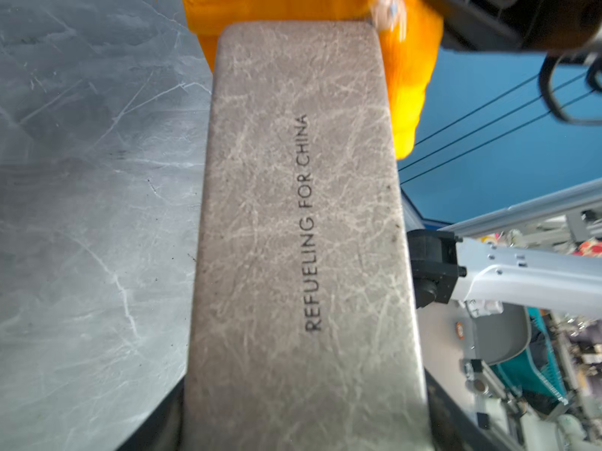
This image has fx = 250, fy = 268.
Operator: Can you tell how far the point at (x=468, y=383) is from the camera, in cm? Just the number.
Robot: 60.0
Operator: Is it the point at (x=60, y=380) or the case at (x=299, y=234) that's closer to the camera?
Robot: case at (x=299, y=234)
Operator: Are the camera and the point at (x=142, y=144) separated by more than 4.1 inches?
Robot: yep
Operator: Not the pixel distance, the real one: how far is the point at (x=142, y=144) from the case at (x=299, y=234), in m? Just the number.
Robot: 0.236
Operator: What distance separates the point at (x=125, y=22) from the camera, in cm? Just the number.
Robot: 26.9
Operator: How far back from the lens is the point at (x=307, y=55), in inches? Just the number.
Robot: 4.0
